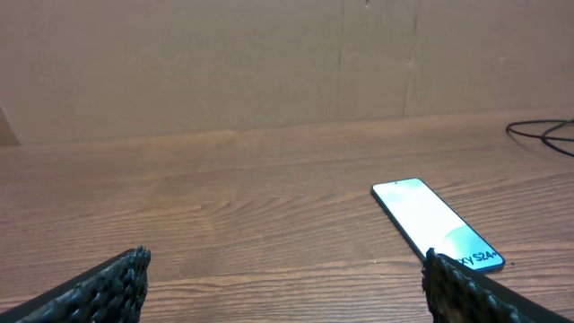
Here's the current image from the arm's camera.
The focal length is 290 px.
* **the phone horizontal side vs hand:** Right
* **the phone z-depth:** 33 centimeters
